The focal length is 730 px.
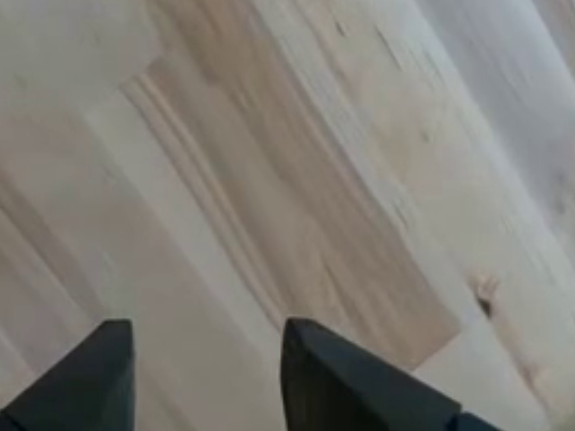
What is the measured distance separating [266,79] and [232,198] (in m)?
0.05

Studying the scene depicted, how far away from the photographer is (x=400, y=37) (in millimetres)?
304

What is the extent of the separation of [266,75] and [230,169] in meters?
0.04

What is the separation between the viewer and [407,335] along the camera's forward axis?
324mm

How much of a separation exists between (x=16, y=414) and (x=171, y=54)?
0.21m

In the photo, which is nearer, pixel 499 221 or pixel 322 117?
pixel 322 117

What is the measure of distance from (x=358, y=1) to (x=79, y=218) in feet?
0.45

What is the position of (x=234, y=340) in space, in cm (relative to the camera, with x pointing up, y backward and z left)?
(-5.0, -29.3, 2.2)

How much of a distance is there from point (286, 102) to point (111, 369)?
0.706 ft

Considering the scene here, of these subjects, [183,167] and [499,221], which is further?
[499,221]

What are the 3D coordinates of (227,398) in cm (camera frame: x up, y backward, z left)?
(-7.4, -29.6, 2.5)

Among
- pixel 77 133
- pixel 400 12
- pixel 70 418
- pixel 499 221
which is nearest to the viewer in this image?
pixel 70 418

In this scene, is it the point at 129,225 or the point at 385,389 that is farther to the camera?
the point at 129,225

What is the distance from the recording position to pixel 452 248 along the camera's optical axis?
326 mm

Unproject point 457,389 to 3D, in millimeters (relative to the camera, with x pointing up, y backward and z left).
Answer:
(-76, -337, -72)

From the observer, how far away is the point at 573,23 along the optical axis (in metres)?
0.33

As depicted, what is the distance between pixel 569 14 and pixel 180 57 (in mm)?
169

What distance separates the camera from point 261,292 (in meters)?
0.29

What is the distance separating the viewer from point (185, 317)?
284 millimetres

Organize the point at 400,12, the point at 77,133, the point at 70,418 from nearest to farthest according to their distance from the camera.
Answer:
the point at 70,418 < the point at 77,133 < the point at 400,12

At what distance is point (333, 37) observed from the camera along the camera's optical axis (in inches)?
11.54

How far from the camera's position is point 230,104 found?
0.919ft

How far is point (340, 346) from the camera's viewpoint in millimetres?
98
